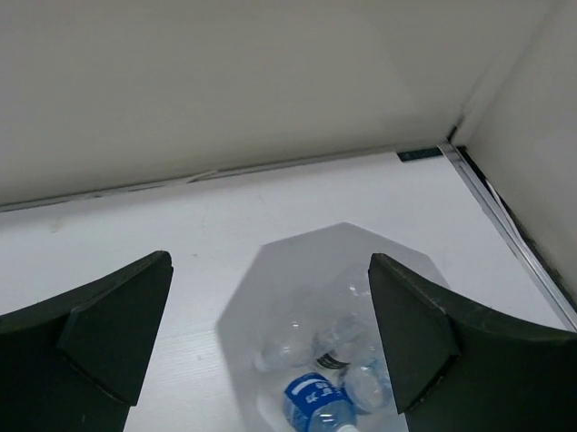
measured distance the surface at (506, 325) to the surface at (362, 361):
37.0 cm
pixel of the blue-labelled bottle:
(312, 403)
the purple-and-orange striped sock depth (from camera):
Not in frame
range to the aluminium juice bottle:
Not visible
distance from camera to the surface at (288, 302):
59.2 cm
